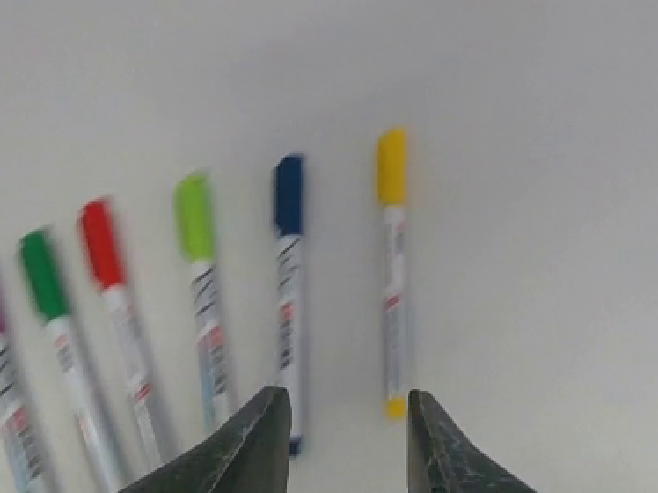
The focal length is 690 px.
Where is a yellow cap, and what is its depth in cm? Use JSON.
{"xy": [391, 145], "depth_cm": 33.9}
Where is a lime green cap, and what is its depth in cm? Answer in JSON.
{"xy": [192, 192], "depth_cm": 31.6}
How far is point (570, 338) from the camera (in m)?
0.330
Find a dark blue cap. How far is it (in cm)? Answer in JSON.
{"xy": [291, 171], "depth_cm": 32.6}
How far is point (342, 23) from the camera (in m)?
0.361
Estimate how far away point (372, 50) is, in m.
0.359
